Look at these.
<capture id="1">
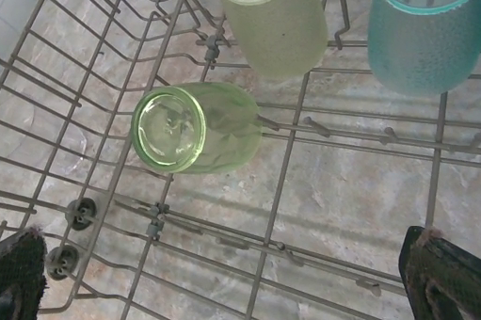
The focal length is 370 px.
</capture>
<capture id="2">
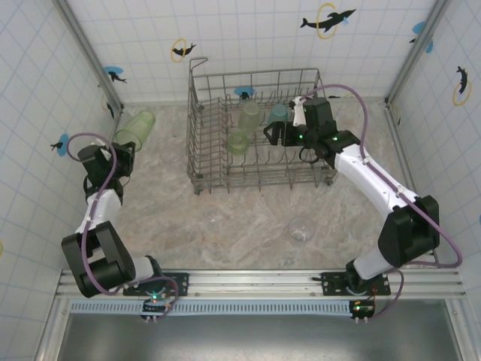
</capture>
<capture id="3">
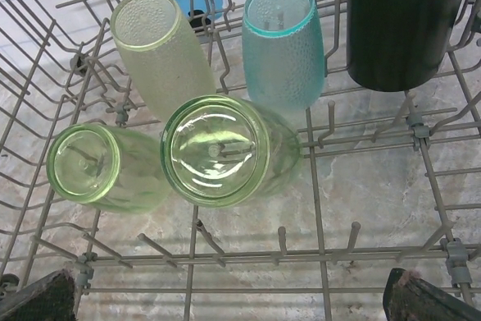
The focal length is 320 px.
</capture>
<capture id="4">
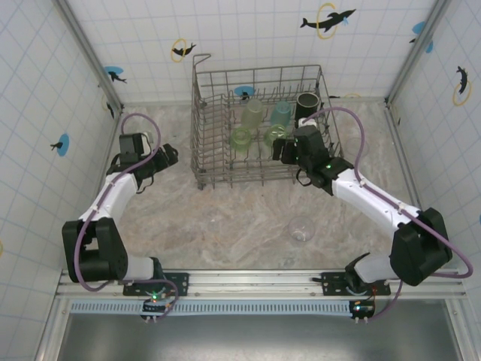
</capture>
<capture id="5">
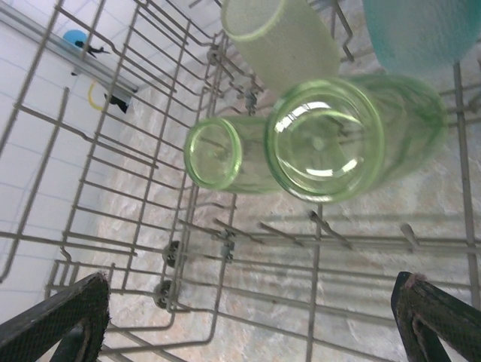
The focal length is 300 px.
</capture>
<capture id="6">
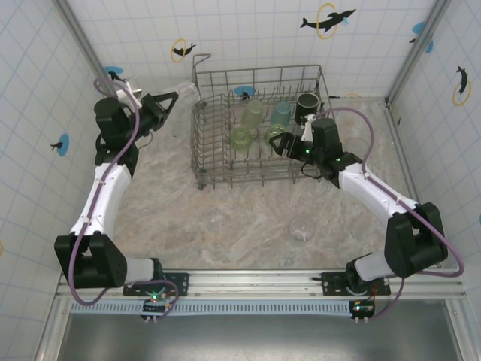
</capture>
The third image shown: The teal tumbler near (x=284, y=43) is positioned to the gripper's right.
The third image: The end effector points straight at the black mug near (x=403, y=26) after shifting 12.2 cm right and 6.6 cm up.
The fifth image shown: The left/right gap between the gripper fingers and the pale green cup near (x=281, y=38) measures 2.6 cm right.
